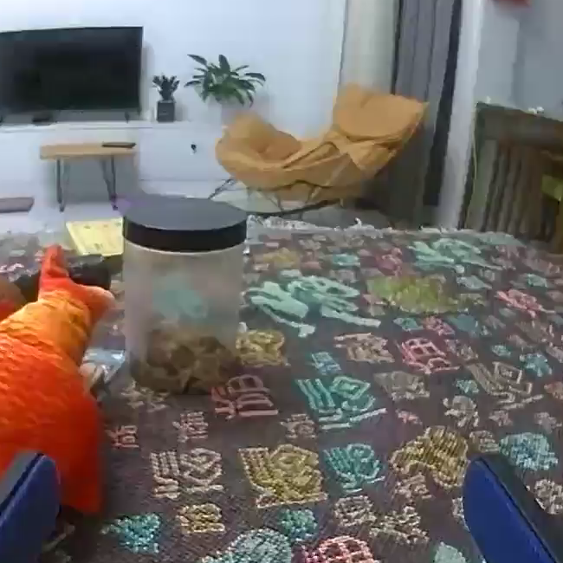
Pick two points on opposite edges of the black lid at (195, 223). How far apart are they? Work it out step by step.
True size ≈ 8.0 cm
Opposite edges: (124, 223), (246, 223)
Apparent size = 246 - 124 = 122 px
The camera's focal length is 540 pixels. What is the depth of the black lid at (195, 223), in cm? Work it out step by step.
Distance = focal length · true size / apparent size = 540 · 8.0 / 122 = 35.4 cm
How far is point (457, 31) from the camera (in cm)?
230.6
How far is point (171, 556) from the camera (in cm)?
24.4
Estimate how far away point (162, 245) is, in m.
0.33
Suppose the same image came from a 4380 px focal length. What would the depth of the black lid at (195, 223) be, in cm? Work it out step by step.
Distance = focal length · true size / apparent size = 4380 · 8.0 / 122 = 287.2 cm
